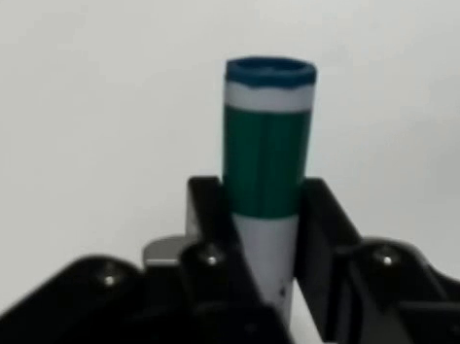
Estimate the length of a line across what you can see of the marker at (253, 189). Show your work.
True size ~ 1.6 cm
Endpoints: (224, 186), (299, 194)
Size in pixels = sqrt((299 - 224)**2 + (194 - 186)**2) = 75 px
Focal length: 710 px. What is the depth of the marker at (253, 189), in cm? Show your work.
Distance = focal length * true size / size in pixels = 710 * 1.6 / 75 = 15.1 cm
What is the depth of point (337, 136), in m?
0.341
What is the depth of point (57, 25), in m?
0.422
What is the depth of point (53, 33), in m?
0.419
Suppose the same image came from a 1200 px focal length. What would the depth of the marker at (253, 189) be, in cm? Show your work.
Distance = focal length * true size / size in pixels = 1200 * 1.6 / 75 = 25.6 cm
